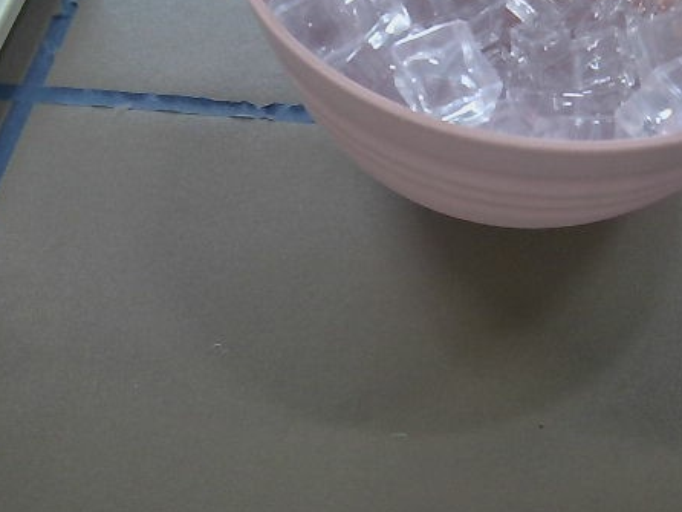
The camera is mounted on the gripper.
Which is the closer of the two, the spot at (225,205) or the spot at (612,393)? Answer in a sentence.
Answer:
Between the spot at (612,393) and the spot at (225,205), the nearer to the camera turns out to be the spot at (612,393).
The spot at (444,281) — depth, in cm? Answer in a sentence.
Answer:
The range from the camera to the spot at (444,281) is 27.1 centimeters.
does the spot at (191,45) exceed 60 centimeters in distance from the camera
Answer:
no
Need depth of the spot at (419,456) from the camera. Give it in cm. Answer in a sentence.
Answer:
The camera is separated from the spot at (419,456) by 23.8 centimeters.
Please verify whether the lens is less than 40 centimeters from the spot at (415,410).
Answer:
yes
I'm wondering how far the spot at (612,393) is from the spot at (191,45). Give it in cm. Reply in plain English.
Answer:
Straight-line distance, the spot at (191,45) to the spot at (612,393): 24.2 centimeters.
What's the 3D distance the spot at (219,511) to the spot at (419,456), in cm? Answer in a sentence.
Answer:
The straight-line distance between the spot at (219,511) and the spot at (419,456) is 6.8 centimeters.
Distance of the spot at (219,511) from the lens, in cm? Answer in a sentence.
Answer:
The photo places the spot at (219,511) at a depth of 23.2 centimeters.
